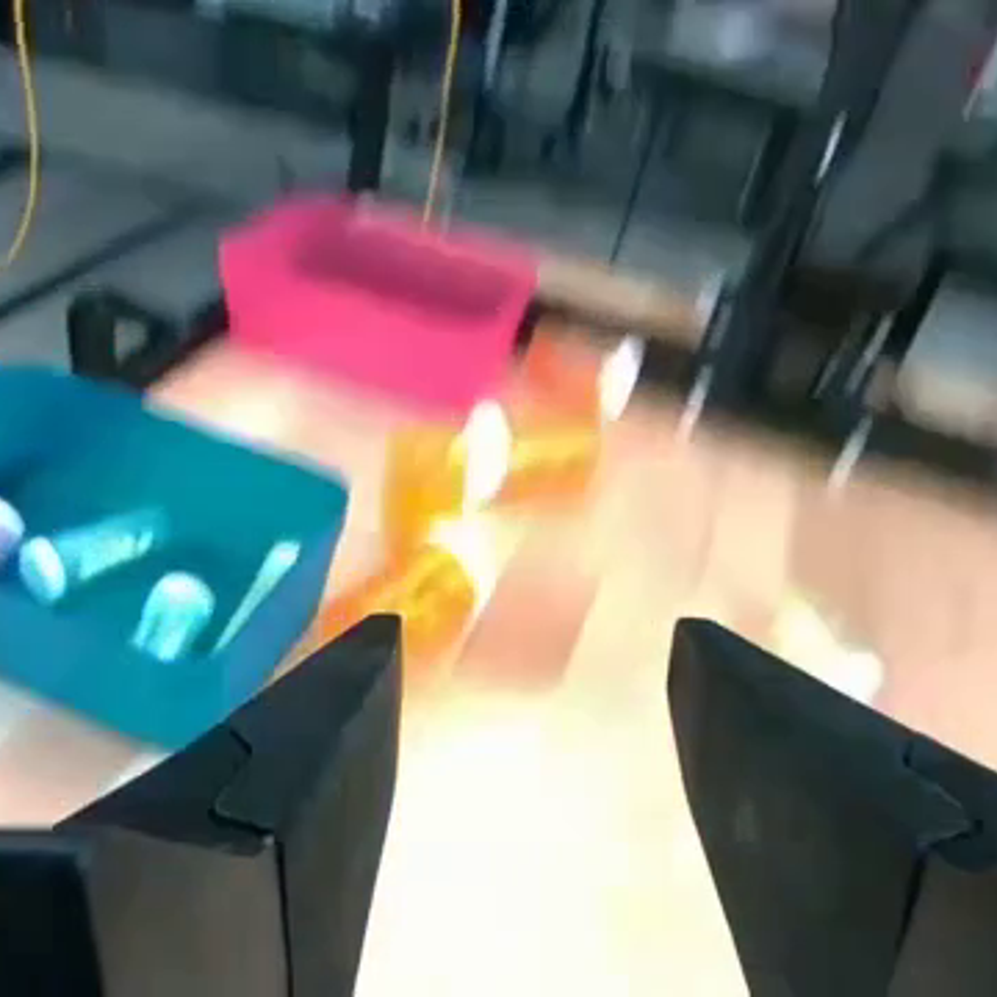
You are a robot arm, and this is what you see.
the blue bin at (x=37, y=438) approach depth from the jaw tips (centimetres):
32.9
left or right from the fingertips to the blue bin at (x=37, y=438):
left
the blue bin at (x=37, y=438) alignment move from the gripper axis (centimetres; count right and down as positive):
[-22.0, 6.3]
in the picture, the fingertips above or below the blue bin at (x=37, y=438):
below
